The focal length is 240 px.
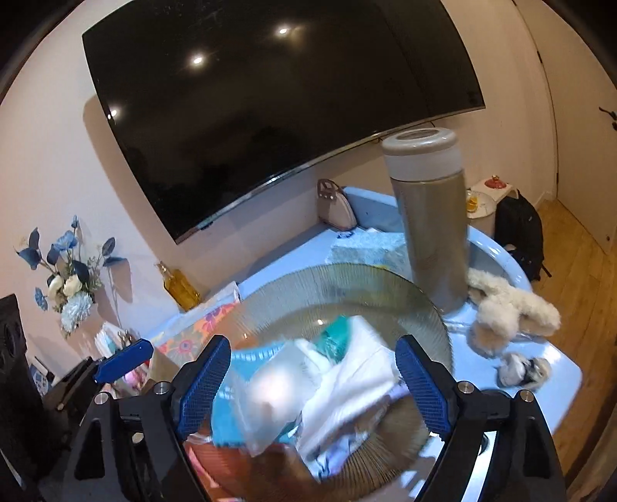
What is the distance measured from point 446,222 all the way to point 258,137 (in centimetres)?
31.6

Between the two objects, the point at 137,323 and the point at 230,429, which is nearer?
the point at 230,429

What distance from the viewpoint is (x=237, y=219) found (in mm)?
483

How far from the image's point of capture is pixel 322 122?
365 millimetres

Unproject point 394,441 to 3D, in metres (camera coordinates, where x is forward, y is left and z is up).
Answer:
(0.166, -0.075, -0.152)

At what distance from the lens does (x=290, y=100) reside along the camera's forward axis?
327mm

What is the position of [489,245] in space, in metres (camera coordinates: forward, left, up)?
(0.214, -0.203, 0.032)

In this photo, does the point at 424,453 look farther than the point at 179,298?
No

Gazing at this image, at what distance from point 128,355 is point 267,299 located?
19.7 cm

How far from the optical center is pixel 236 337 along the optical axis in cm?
29.5

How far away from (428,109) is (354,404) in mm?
617

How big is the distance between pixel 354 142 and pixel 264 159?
17.9cm

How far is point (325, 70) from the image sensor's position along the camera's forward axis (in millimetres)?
316

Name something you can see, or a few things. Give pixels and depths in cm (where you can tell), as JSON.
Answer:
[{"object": "white paper towel", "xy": [359, 382]}, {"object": "ribbed glass plate", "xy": [386, 286]}, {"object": "cream plush toy", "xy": [509, 309], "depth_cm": 16.7}, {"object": "clear plastic bag", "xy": [270, 398]}, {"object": "small grey plush", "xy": [521, 371]}, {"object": "blue tissue packet", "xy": [228, 421], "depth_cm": 18.4}]

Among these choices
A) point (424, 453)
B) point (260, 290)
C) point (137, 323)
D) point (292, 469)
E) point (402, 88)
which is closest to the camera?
point (424, 453)

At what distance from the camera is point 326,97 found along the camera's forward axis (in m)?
0.344

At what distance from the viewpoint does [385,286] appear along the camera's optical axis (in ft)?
0.878

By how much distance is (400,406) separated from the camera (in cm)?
18.9
